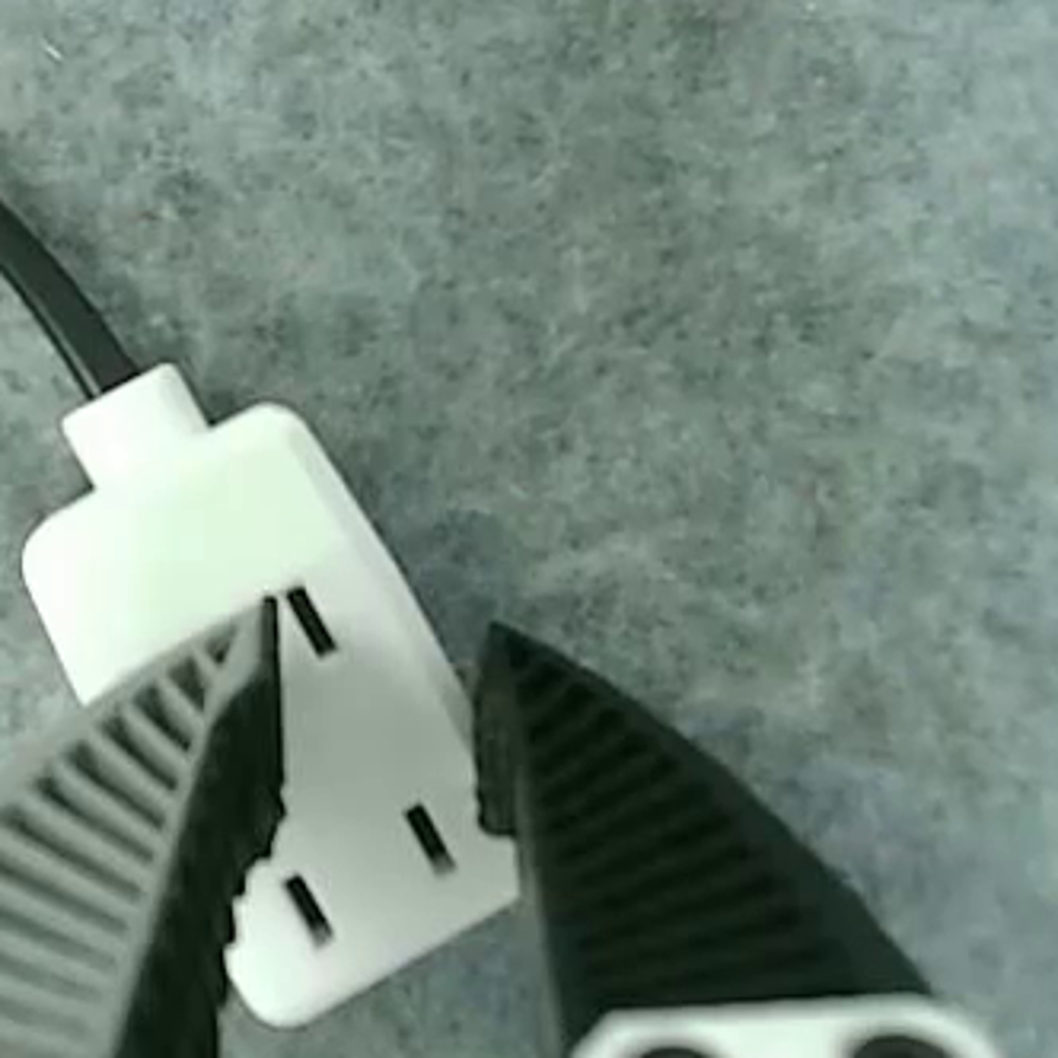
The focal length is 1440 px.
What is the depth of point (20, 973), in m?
0.080
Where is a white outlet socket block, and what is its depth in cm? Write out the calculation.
Position in the image: (215, 540)
Edge pixels: (109, 395), (416, 957)
Apparent size = √((416 - 109)² + (957 - 395)²) = 640 px
Actual size ≈ 5.7 cm
Distance = focal length × actual size / apparent size = 1440 × 5.7 / 640 = 12.8 cm
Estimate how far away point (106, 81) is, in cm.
13.7
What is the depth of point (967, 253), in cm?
15.1
